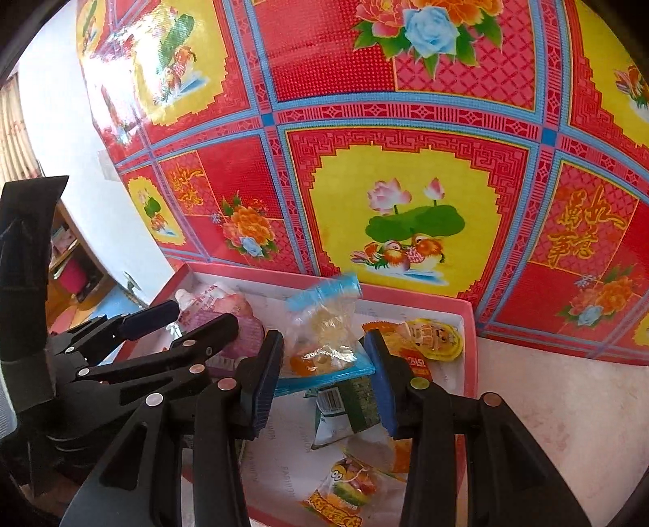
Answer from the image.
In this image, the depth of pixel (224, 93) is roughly 0.11 m.
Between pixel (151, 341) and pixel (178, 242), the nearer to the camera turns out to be pixel (151, 341).
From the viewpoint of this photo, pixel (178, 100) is 0.13 m away.
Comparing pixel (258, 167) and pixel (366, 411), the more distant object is pixel (258, 167).
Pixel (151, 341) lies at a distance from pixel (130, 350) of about 0.03 m.
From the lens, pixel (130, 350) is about 0.18 m away.
